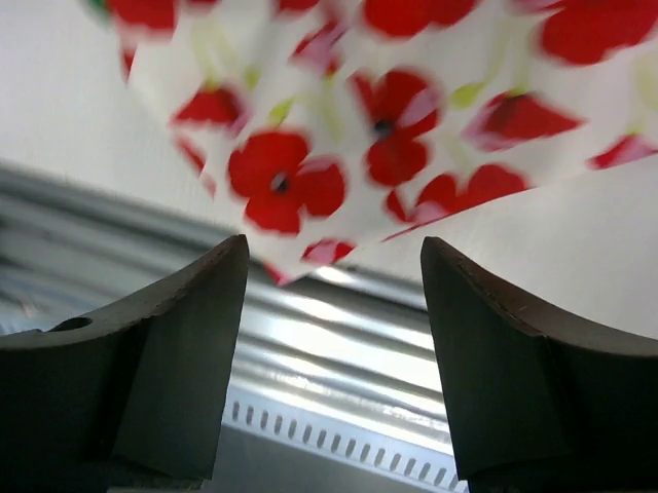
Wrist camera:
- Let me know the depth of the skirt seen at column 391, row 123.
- ~19.8 centimetres.
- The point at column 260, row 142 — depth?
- ~21.5 centimetres.
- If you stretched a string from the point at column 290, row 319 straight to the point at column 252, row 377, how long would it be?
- ~5.7 centimetres.
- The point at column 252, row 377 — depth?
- ~28.1 centimetres.
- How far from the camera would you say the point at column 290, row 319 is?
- ~26.2 centimetres.
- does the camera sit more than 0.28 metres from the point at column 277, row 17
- No.
